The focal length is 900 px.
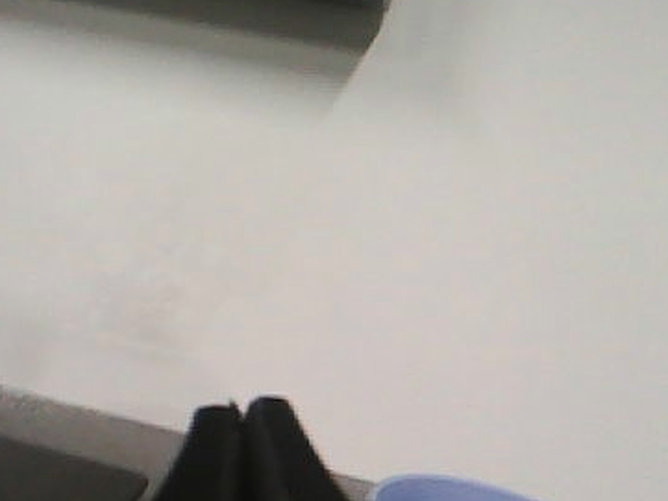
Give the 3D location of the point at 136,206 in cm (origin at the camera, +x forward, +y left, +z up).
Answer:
(63.3, 14.1, 3.1)

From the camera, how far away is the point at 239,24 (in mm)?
614

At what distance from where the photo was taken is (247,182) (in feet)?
2.050

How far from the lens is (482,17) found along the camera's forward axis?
58.7 cm

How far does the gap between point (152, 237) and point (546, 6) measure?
0.995ft

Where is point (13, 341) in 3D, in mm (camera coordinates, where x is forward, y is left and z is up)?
(653, 236, -67)

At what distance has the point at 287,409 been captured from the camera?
10.6cm

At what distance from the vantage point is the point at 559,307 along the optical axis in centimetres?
61.4

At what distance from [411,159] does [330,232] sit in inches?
2.89

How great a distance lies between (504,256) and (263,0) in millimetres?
236

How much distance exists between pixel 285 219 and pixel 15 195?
199 mm

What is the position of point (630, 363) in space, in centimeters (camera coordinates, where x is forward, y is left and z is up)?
(61.4, -19.1, -7.3)

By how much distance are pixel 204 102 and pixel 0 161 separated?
157 mm

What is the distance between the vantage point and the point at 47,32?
62.6 centimetres

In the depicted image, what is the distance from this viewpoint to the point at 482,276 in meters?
0.617

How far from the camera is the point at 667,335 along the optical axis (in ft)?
1.999

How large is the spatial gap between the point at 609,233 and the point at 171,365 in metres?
0.310

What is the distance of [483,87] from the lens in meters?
0.599
